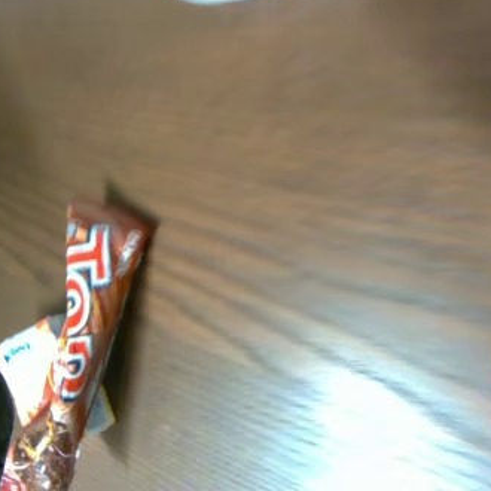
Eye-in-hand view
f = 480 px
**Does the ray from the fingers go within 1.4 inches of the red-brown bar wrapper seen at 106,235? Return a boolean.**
False

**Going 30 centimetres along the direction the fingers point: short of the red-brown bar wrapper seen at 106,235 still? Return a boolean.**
False

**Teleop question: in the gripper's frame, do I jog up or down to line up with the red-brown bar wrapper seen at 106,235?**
Down

